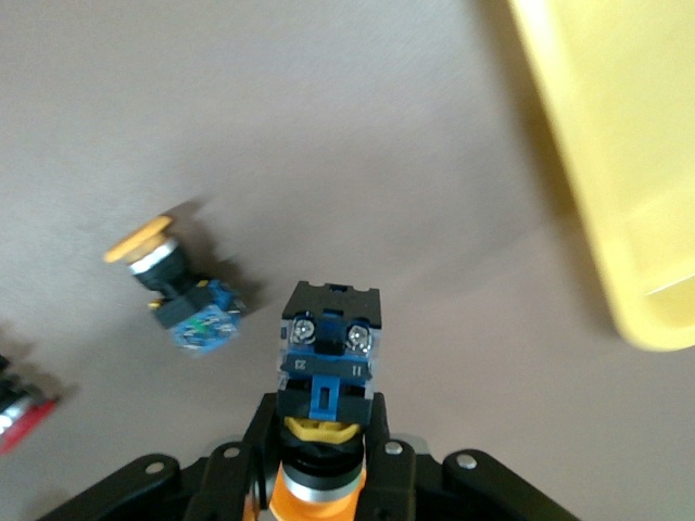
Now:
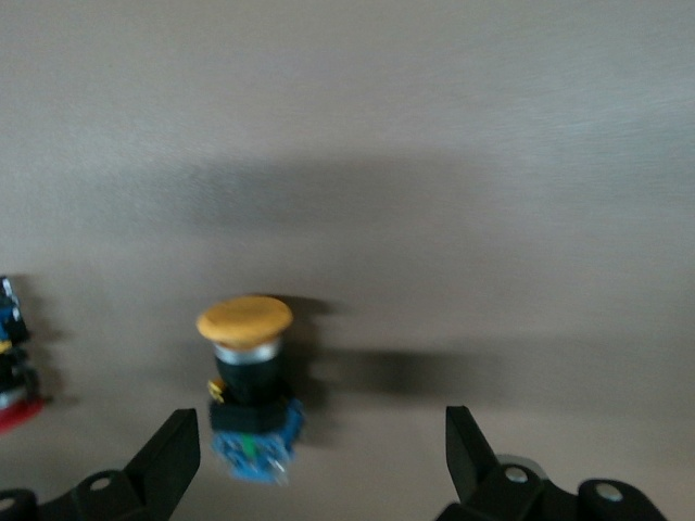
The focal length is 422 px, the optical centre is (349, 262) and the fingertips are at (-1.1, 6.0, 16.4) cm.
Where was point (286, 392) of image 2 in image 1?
[205, 278]
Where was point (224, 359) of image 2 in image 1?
[137, 272]
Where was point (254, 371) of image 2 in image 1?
[163, 268]
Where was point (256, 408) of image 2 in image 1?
[184, 294]
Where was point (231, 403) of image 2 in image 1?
[166, 302]
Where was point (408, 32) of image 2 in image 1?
out of view
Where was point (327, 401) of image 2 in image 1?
[242, 271]
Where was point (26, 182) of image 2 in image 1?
out of view
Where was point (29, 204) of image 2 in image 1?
out of view
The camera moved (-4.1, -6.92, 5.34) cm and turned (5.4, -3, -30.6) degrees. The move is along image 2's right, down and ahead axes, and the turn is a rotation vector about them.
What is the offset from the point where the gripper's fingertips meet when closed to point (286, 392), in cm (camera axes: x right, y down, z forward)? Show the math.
Same point in image 1: (205, 278)
Lens distortion: small
With the camera's turn undone = (205, 278) rotated by (-5.4, 3, 30.6) degrees = (230, 247)
Shift in y = 247 − 392 = -145 px
Pixels from centre = 247 − 262 = -15 px
Depth = (focal length × move down − pixels from centre × move ahead) / shift = (422 × (-6.92) − (-15) × 5.34) / (-145) = (-2920.24 − (-80.1)) / (-145) = -2840.14 / (-145) = 19.6 cm
Right of the camera = (x − centre x) × depth / focal length = (286 − 349) × 19.6 / 422 = -2.9 cm
Down from the camera = (y − centre y) × depth / focal length = (392 − 262) × 19.6 / 422 = 6.0 cm
From the fingertips = (right, down, depth) − fingertips = (-2.9, 6.0, 19.6) − (-1.1, 6.0, 16.4) = (-1.8, 0.0, 3.2) cm
Would closing now pinch that exact spot? no
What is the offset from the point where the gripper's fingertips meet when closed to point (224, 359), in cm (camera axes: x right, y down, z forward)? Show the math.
Same point in image 1: (137, 272)
Lens distortion: small
With the camera's turn undone = (137, 272) rotated by (-5.4, 3, 30.6) degrees = (177, 209)
Shift in y = 209 − 359 = -150 px
Pixels from centre = 209 − 262 = -53 px
Depth = (focal length × move down − pixels from centre × move ahead) / shift = (422 × (-6.92) − (-53) × 5.34) / (-150) = (-2920.24 − (-283.02)) / (-150) = -2637.22 / (-150) = 17.6 cm
Right of the camera = (x − centre x) × depth / focal length = (224 − 349) × 17.6 / 422 = -5.2 cm
Down from the camera = (y − centre y) × depth / focal length = (359 − 262) × 17.6 / 422 = 4.0 cm
From the fingertips = (right, down, depth) − fingertips = (-5.2, 4.0, 17.6) − (-1.1, 6.0, 16.4) = (-4.1, -2.0, 1.2) cm
Would closing now pinch that exact spot? maybe
